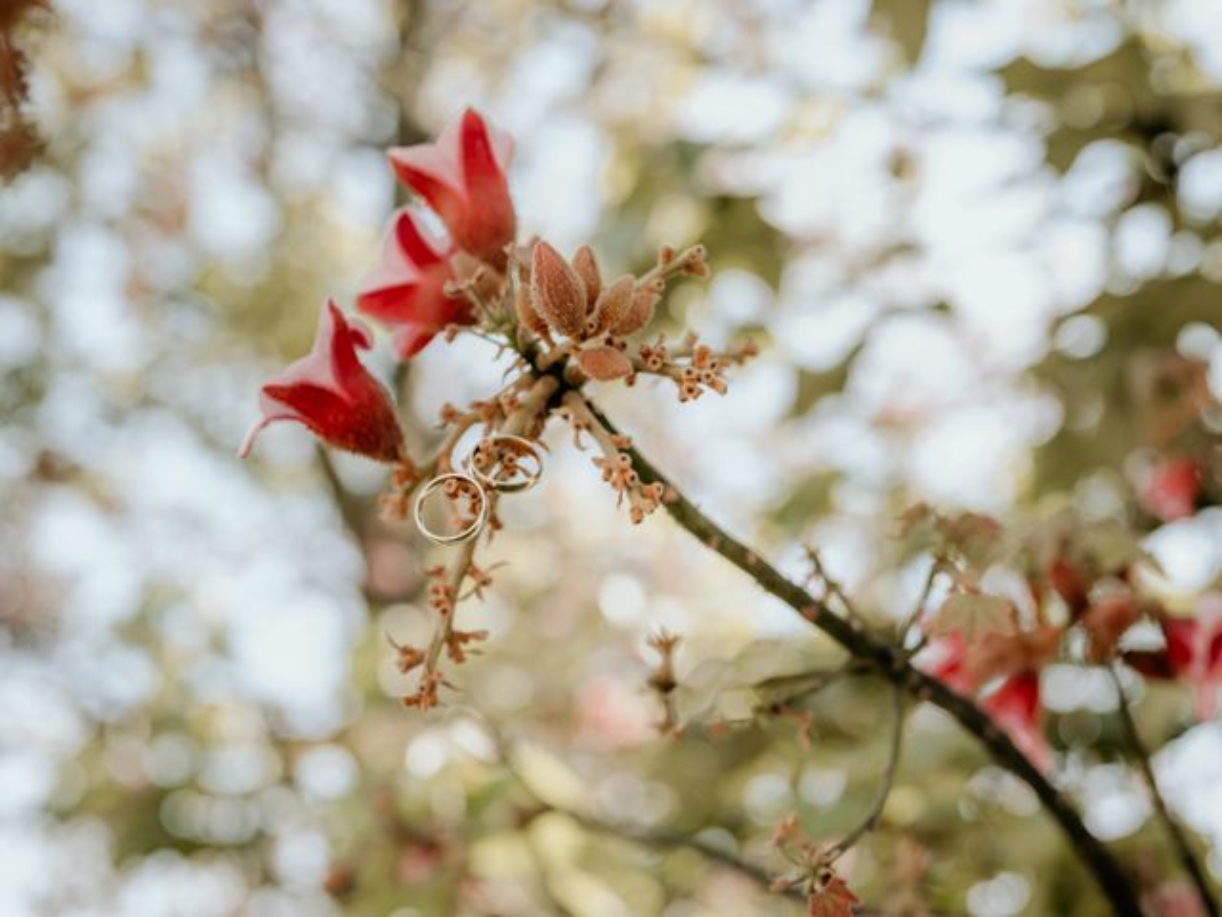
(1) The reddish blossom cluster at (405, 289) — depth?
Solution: It's roughly 23.4 in from the lens.
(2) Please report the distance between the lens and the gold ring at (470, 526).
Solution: Roughly 21.3 in.
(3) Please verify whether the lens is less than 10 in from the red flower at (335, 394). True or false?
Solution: false
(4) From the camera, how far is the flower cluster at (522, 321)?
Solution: Approximately 21.4 in.
